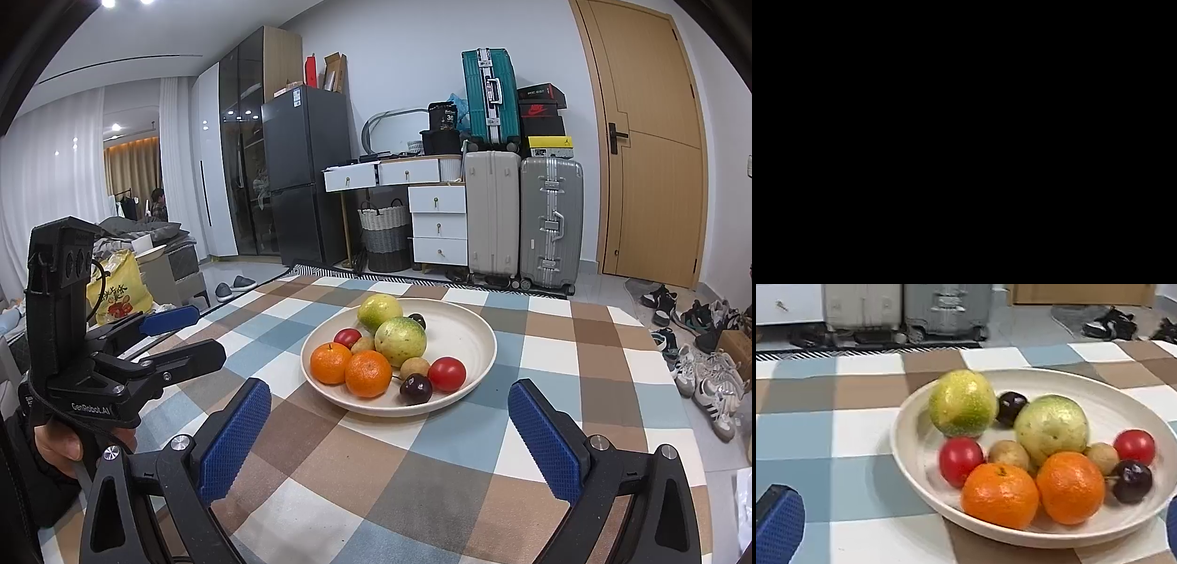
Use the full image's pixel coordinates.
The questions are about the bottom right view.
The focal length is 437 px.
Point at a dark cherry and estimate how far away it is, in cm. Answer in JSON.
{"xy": [1132, 480], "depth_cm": 28.6}
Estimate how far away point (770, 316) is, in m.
1.717
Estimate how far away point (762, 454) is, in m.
0.318
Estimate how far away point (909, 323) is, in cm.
180.1
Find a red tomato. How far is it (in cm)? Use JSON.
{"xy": [961, 461], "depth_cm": 29.3}
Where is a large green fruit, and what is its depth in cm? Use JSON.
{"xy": [1051, 427], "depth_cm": 29.9}
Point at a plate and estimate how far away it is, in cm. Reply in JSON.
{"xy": [1166, 469], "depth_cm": 31.1}
